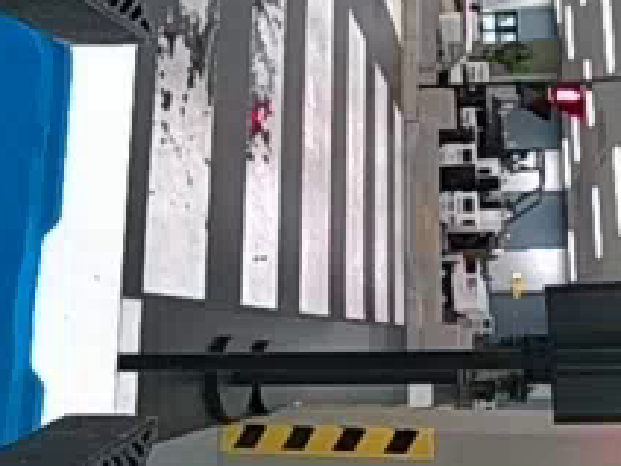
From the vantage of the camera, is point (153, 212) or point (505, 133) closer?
point (153, 212)

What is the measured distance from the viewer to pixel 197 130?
2.343 metres

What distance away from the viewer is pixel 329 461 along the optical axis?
2.246 m

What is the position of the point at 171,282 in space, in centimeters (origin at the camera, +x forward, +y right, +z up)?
(215.0, -44.5, -16.2)

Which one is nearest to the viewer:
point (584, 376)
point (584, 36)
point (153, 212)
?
point (584, 376)

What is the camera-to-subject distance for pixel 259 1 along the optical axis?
2932mm

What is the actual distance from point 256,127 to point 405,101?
11.844 ft

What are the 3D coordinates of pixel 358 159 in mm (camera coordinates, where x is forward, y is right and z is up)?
(4602, 361, 531)

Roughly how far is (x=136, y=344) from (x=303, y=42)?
2.109 metres

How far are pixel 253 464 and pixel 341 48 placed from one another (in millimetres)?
2825

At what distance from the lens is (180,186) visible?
2226 mm

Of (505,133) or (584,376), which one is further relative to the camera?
(505,133)

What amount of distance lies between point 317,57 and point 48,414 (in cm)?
348.0

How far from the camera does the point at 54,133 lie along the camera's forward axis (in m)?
0.379

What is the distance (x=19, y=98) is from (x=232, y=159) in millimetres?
2262

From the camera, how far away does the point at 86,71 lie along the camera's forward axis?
1.719 feet

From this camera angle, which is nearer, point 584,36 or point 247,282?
point 247,282

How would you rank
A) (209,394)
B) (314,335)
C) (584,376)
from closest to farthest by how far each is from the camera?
(584,376) → (209,394) → (314,335)

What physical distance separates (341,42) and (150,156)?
98.43 inches

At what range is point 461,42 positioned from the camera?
697.1 cm

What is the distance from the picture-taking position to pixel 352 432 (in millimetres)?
2280

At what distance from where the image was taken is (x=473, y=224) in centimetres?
747.1

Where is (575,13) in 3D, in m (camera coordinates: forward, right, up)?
(6.307, 2.763, 2.299)
